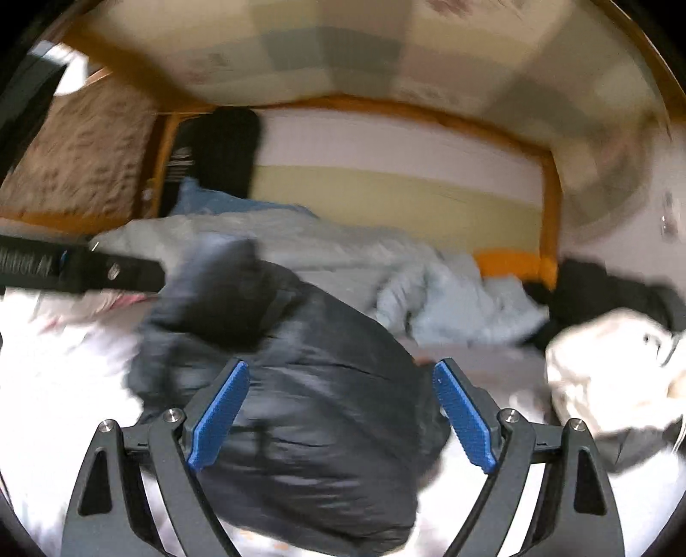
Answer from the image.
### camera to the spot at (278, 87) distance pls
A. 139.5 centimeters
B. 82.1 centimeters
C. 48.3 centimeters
B

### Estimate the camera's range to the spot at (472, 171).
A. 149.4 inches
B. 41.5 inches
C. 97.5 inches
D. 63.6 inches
B

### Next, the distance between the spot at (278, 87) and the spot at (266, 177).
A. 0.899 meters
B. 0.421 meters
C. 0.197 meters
B

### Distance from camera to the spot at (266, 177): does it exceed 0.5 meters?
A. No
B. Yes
B

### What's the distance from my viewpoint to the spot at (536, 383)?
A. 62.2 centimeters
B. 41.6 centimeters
B

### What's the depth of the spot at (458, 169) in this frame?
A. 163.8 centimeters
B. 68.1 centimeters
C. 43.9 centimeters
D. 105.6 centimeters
D

